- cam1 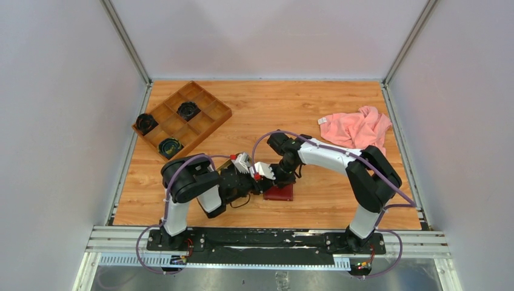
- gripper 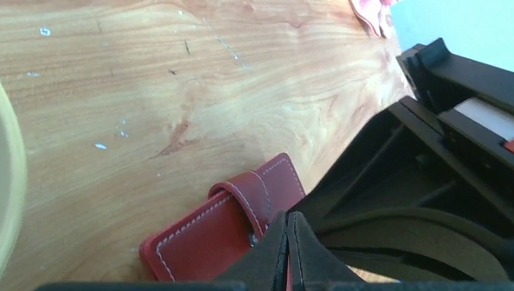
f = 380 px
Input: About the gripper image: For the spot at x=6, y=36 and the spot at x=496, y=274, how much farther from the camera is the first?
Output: Just about 1.9 inches.
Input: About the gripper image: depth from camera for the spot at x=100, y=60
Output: 5.7 inches.
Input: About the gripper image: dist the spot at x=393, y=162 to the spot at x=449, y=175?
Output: 1.3 inches
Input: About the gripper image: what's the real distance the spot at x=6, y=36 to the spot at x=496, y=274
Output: Around 5.8 inches.
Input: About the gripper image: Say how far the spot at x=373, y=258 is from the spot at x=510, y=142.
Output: approx 2.6 inches
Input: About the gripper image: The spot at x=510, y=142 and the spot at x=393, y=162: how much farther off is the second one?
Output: Looks like 2.4 inches.
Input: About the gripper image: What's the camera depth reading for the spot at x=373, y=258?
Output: Looks like 5.0 inches.
